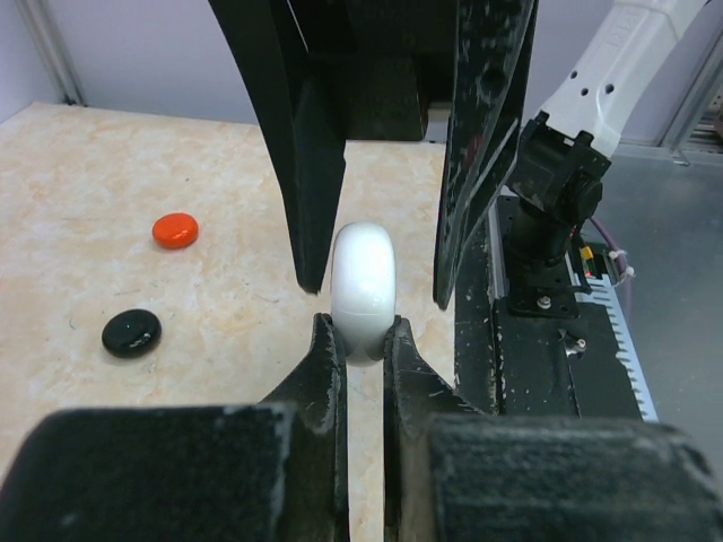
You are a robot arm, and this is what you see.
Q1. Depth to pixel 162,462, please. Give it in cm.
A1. ~3.3 centimeters.

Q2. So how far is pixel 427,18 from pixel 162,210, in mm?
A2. ~480 millimeters.

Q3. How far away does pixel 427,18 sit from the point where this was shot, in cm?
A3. ~14.4 centimeters.

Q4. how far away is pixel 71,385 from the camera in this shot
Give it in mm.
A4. ~369 millimeters.

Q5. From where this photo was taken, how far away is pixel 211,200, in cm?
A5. ~55.7 centimeters.

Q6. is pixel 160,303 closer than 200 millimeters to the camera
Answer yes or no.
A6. No.

